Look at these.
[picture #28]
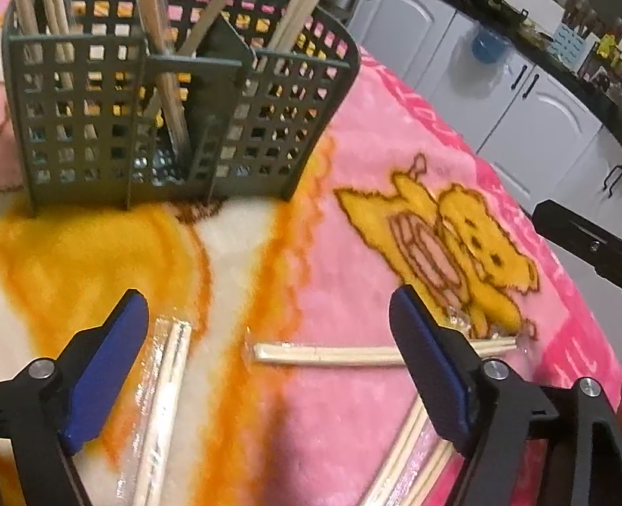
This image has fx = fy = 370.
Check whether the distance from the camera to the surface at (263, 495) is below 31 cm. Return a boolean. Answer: True
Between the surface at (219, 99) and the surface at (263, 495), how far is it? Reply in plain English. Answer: Around 18.9 cm.
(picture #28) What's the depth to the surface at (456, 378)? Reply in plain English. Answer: It's roughly 8.1 cm from the lens.
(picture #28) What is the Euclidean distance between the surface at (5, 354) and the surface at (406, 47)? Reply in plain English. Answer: They're about 174.8 cm apart.
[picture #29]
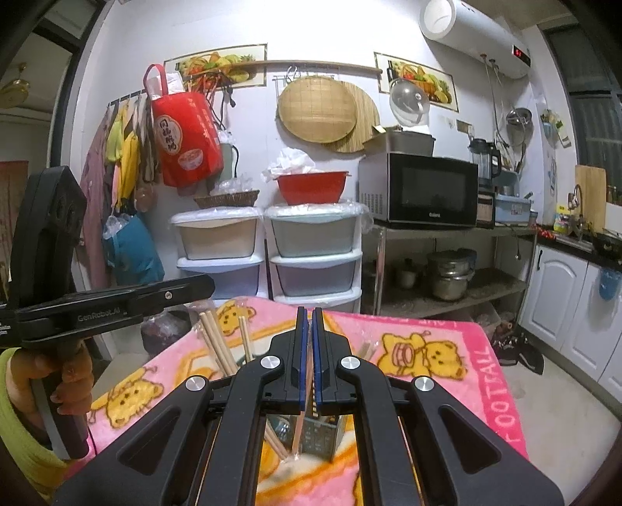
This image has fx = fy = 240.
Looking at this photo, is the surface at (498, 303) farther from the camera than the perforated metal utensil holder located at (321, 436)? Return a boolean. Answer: True
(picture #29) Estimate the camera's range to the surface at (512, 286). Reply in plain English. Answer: Looks like 105.7 cm.
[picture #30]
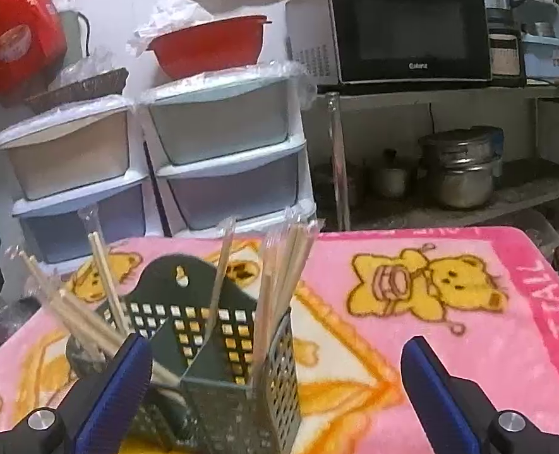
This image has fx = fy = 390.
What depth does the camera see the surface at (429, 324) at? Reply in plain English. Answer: The surface at (429, 324) sits about 40.9 cm away.
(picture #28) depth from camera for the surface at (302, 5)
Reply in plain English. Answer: Approximately 19.1 cm.
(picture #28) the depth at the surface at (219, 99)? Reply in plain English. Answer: About 16.7 cm.
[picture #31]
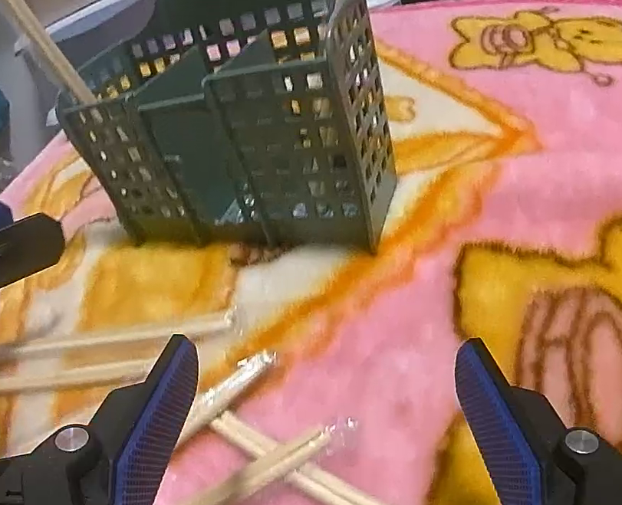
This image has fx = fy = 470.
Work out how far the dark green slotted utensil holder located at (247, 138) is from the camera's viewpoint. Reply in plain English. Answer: It's 21.9 cm away.
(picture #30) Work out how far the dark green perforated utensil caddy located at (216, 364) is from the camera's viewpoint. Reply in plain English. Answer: The camera is 29.3 cm from the dark green perforated utensil caddy located at (216, 364).
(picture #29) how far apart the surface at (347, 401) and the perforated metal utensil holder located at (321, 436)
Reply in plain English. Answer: My estimate is 25.3 cm.
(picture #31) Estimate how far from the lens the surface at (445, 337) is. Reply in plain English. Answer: It's about 19.3 cm away.
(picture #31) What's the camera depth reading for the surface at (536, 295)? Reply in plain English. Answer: About 19.3 cm.
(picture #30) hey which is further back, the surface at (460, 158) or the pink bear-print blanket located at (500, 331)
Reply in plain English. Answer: The surface at (460, 158) is more distant.
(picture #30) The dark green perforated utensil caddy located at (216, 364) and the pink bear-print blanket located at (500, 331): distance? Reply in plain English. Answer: Straight line: 30.7 cm.
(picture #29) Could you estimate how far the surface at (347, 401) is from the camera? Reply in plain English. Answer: The depth is 6.6 cm.
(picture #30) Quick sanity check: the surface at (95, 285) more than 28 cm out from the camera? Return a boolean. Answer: True
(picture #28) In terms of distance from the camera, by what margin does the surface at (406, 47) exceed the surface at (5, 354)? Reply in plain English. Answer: Just about 133.2 cm.
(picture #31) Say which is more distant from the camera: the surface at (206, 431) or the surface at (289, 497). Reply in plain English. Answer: The surface at (206, 431) is the farther one.
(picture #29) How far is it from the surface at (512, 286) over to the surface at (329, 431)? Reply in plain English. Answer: It's about 147.7 cm.
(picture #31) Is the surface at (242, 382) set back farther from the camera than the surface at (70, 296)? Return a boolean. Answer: False
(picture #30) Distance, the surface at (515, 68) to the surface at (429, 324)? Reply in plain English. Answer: Roughly 92.2 cm.
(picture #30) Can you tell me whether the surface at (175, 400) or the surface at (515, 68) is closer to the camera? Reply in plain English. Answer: Should be the surface at (175, 400).
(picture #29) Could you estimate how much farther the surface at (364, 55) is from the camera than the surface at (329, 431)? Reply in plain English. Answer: Just about 72.4 cm.
